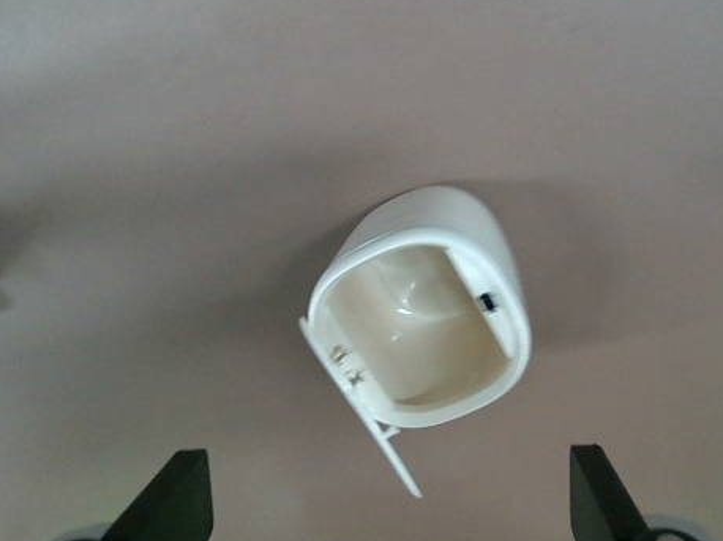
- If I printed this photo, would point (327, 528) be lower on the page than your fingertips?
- Yep.
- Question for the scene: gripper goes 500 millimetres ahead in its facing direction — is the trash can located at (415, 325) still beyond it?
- Nope.
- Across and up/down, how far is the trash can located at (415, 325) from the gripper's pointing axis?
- Left by 7 millimetres / down by 64 millimetres.
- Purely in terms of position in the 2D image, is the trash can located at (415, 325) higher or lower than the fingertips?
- Higher.
